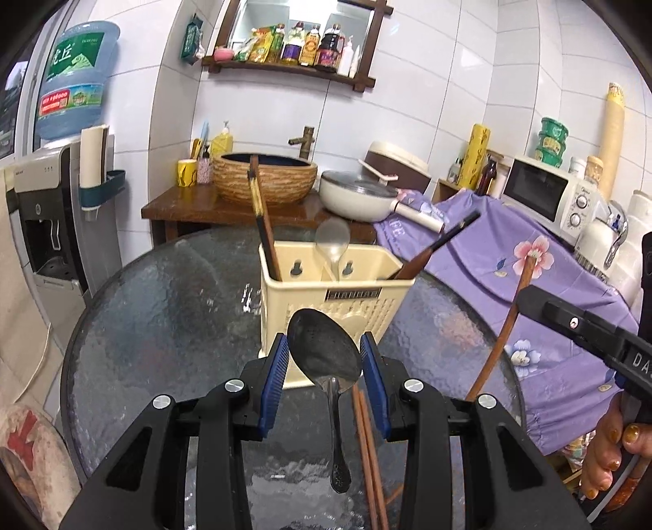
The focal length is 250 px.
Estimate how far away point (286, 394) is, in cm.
26.8
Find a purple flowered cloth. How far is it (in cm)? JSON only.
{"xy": [472, 263], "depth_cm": 74.5}
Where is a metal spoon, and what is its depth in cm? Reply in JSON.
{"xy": [333, 232], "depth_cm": 24.1}
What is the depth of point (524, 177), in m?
0.742
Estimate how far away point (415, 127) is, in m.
1.037
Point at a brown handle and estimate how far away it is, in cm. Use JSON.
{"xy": [526, 277], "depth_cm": 11.3}
